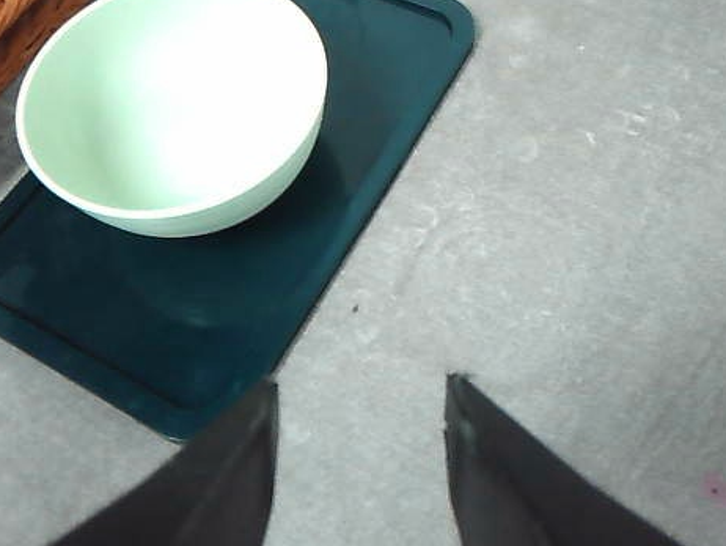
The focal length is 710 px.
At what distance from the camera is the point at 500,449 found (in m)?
0.098

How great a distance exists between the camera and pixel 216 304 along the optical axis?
32.2 centimetres

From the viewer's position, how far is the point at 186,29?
0.342 metres

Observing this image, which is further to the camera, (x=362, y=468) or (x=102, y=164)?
(x=102, y=164)

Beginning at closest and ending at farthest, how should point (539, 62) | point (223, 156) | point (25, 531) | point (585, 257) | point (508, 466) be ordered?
point (508, 466)
point (25, 531)
point (585, 257)
point (223, 156)
point (539, 62)

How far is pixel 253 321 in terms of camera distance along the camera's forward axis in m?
0.317

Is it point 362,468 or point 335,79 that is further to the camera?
point 335,79

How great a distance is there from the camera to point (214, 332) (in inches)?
12.43

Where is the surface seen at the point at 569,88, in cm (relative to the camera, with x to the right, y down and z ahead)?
(10.7, -9.5, 36.3)

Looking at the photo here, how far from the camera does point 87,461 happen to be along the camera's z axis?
29.9cm

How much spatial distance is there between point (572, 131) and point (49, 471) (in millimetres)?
284

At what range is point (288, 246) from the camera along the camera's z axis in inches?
13.06

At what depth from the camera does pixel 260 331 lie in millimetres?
315

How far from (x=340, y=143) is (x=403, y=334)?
0.343ft

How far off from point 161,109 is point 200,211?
102mm

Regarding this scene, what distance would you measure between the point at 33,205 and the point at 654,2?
1.126ft

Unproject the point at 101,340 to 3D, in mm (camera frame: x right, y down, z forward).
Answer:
(-116, 30, 318)

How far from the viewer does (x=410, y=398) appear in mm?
302

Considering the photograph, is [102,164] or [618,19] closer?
[102,164]

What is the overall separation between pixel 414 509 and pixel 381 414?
0.039 metres

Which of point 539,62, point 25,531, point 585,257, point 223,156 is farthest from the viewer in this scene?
point 539,62

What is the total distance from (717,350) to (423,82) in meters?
0.186

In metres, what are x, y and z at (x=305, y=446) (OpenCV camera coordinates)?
(-0.024, 0.071, 0.297)
